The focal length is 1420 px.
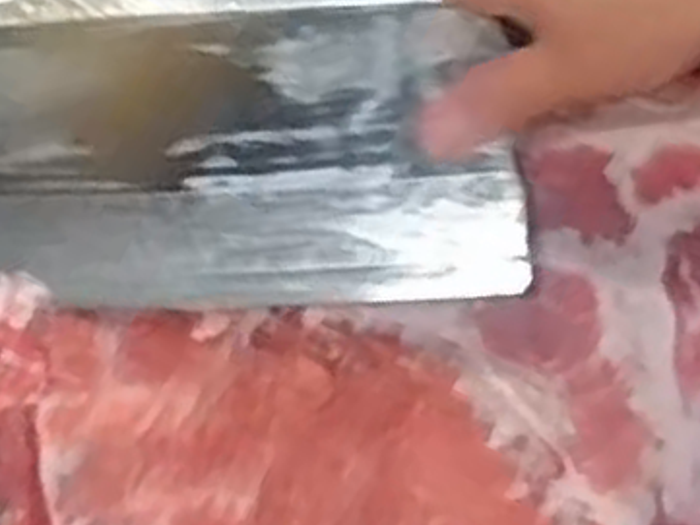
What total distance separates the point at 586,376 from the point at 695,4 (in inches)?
5.44

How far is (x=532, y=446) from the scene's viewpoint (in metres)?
0.472

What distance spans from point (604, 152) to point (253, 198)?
125 mm

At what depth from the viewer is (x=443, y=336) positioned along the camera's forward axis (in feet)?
1.592

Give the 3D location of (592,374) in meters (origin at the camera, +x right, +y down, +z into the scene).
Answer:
(0.082, 0.038, 0.475)

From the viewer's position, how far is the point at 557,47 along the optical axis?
16.30 inches

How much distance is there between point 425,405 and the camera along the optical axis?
1.584 feet

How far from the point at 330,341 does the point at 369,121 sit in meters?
0.078

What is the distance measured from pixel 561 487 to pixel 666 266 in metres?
0.085

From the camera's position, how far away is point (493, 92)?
43.3cm

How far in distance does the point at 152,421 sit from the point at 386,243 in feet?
0.318

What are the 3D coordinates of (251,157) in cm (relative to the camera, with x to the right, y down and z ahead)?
(-3.2, -3.4, 46.7)

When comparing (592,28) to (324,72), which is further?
(324,72)

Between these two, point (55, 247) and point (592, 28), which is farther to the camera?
point (55, 247)

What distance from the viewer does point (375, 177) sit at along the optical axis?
458mm

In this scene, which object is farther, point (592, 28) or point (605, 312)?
point (605, 312)

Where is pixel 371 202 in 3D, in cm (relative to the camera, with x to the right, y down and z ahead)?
(0.7, -1.9, 45.9)

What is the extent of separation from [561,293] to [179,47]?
0.152 m

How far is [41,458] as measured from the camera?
45.8cm

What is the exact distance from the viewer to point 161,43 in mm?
475

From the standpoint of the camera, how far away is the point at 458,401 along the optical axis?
0.482 metres
